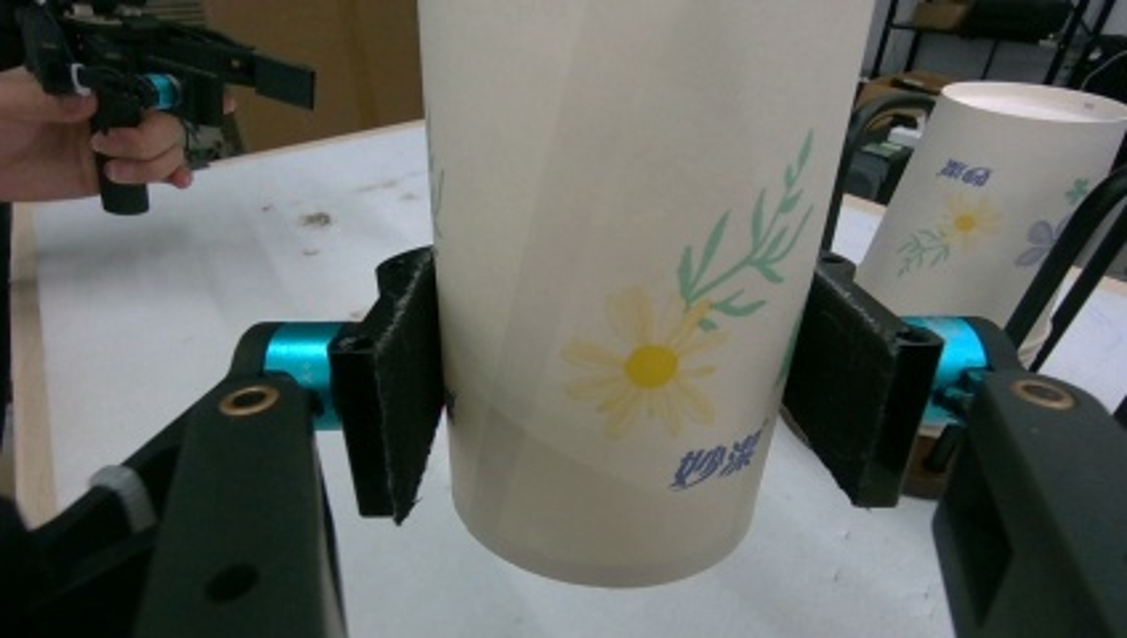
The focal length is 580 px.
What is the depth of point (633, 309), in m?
0.064
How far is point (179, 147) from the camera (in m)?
0.350
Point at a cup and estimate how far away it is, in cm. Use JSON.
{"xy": [636, 118], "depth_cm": 5.6}
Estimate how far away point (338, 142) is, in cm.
59.2
